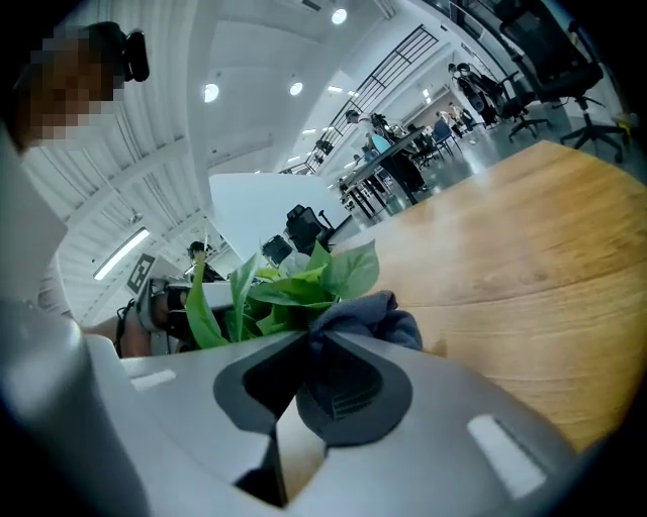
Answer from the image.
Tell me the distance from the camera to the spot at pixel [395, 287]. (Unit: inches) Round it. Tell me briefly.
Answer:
10 inches from the camera.
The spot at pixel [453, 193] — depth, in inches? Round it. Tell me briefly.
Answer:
Somewhere near 14 inches.
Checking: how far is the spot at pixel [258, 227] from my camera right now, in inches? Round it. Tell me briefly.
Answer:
The depth is 131 inches.
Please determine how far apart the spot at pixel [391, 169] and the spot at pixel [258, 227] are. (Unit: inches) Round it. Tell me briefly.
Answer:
Just about 119 inches.
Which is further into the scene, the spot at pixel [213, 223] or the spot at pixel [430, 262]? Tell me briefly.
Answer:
The spot at pixel [213, 223], it's more distant.
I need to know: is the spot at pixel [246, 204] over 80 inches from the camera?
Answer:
Yep
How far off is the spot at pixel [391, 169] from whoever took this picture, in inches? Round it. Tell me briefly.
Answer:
It's about 42 inches away.
